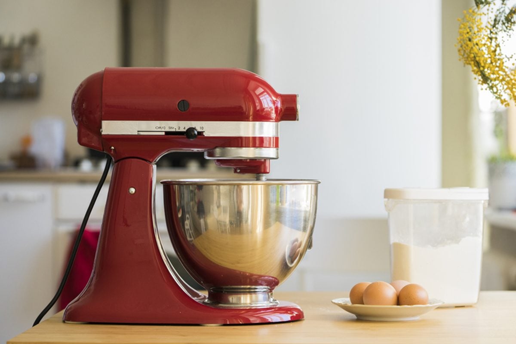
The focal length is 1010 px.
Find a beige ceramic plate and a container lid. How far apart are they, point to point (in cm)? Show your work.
Beige ceramic plate: at (387, 310), depth ≈ 135.7 cm
Container lid: at (437, 194), depth ≈ 148.7 cm
Gap in the image plane ≈ 17.9 cm
Depth gap = 148.7 − 135.7 = 13.0 cm
Straight-line distance = √(gap in the image plane² + depth gap²) = √(17.9² + 13.0²) = 22.1 cm
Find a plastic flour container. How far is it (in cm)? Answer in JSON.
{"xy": [437, 240], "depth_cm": 150.2}
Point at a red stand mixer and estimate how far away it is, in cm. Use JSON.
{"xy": [195, 210], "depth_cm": 136.6}
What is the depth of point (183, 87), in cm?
140.3
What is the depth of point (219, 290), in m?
1.41
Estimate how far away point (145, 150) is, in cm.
142.8
